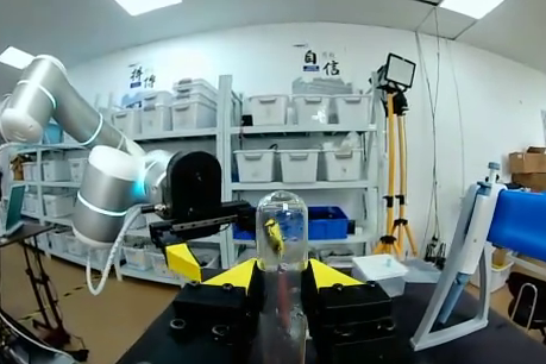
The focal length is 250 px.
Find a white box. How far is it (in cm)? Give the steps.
Pixel: (299, 161)
Edges: (282, 166), (317, 166)
Size in pixels = 317 − 282 = 35 px
Real size ≈ 24.2 cm
Distance from the camera = focal length × real size ÷ size in pixels = 250 × 24.2 ÷ 35 = 172.9 cm
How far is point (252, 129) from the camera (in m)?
1.828
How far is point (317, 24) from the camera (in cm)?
236.8
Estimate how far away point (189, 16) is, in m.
2.100
